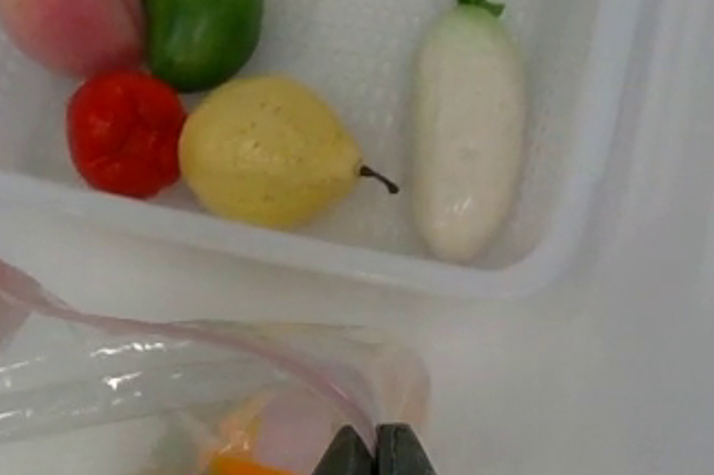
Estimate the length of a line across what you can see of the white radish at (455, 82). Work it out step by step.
Actual size: about 5.3 cm
Edges: (416, 82), (523, 84)
Size in the image = sqrt((523 - 416)^2 + (84 - 82)^2) = 107 px
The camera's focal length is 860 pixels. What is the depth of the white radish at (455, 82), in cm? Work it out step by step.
Depth = focal length * actual size / size in the image = 860 * 5.3 / 107 = 42.6 cm
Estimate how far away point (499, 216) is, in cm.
41.3
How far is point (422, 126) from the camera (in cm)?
42.2
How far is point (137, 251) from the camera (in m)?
0.466
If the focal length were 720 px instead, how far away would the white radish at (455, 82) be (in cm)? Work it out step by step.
Depth = focal length * actual size / size in the image = 720 * 5.3 / 107 = 35.7 cm
